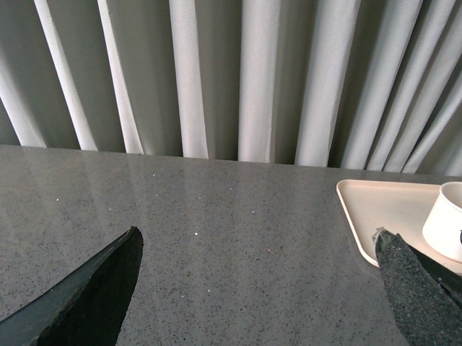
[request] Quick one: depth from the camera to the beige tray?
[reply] Estimated at 51.8 cm.
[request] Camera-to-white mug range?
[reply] It's 39.9 cm away.
